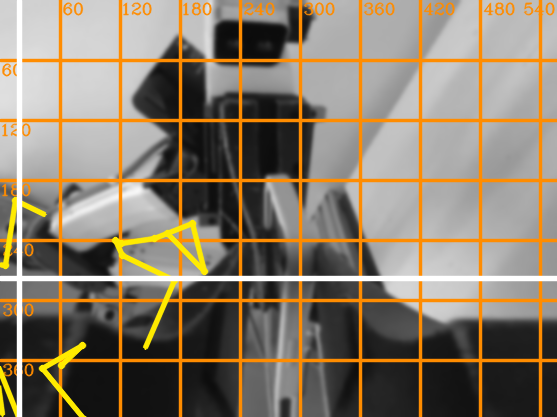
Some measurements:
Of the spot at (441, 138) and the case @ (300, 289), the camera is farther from the spot at (441, 138).
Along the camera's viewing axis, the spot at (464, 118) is 18.5 inches out.
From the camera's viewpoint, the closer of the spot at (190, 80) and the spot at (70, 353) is the spot at (70, 353).
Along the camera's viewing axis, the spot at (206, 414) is 2.8 inches out.
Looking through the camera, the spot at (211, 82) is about 9.6 inches away.
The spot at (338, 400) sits 2.9 inches from the camera.
